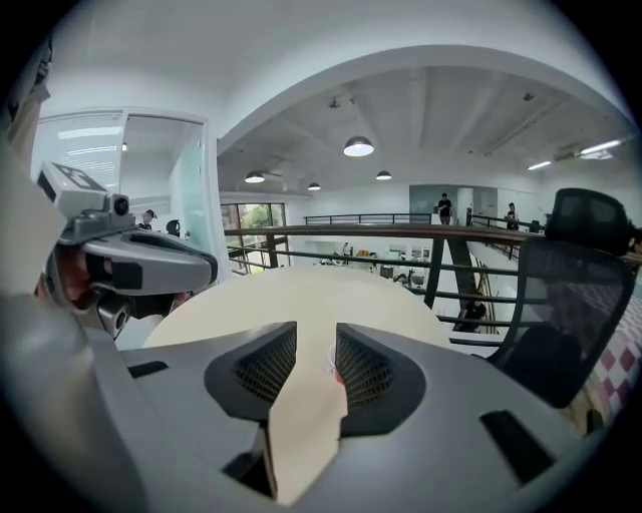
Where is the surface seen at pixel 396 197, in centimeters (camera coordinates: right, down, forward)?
(317.9, -222.0, 556.2)

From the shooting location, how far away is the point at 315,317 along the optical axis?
501 mm

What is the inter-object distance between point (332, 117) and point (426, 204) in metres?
4.66

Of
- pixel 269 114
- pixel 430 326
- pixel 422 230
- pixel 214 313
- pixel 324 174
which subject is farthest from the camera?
pixel 324 174

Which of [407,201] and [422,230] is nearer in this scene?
[422,230]

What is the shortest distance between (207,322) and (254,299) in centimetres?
21.8

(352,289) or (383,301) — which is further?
(352,289)

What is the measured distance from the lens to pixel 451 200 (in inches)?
179.33

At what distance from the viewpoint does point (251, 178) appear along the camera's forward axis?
3638 mm

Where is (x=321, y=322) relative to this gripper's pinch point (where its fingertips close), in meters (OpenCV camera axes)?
(0.018, 0.176, 0.366)

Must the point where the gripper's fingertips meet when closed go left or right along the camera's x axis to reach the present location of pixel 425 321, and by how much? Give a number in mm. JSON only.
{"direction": "right", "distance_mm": 348}

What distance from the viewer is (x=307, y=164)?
557.0 cm

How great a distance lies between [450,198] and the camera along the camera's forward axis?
14.934 ft

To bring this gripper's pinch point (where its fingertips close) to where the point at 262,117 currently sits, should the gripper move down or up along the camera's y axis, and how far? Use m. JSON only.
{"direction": "up", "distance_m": 1.421}

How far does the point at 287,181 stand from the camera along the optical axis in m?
4.61

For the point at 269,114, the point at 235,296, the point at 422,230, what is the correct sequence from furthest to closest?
the point at 269,114 → the point at 422,230 → the point at 235,296

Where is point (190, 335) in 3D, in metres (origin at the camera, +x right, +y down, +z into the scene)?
(-0.434, 0.281, 0.386)

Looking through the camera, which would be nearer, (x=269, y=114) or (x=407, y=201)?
(x=269, y=114)

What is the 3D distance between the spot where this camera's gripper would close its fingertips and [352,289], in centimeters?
58.6

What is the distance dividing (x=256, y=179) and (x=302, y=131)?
187.2 cm

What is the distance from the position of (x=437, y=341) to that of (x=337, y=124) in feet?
15.82

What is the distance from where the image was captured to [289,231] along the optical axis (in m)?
1.27

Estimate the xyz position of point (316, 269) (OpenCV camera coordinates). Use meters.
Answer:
(-0.011, 0.102, 0.939)

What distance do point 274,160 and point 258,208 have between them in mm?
2352

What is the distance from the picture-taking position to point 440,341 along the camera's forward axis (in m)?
0.31

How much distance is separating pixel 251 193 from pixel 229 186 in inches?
31.76

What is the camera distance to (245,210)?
6006 millimetres
